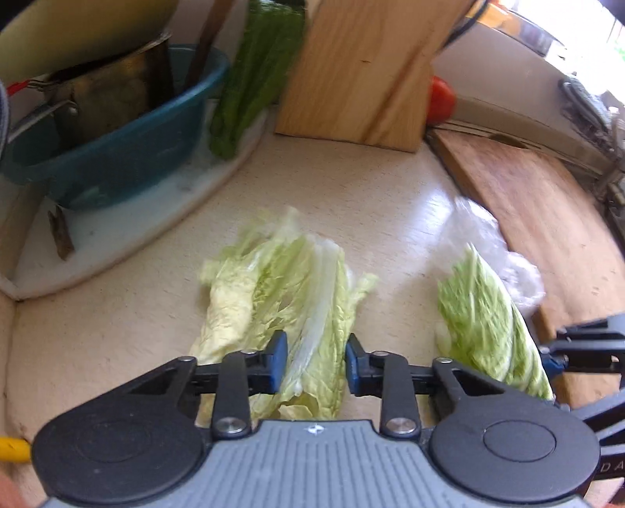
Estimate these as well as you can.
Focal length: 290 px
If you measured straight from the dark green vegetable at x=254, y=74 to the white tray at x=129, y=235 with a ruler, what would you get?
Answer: about 16.1 centimeters
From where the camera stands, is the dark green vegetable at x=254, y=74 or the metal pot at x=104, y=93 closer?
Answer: the metal pot
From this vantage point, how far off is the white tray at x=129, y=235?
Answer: about 19.2 centimeters
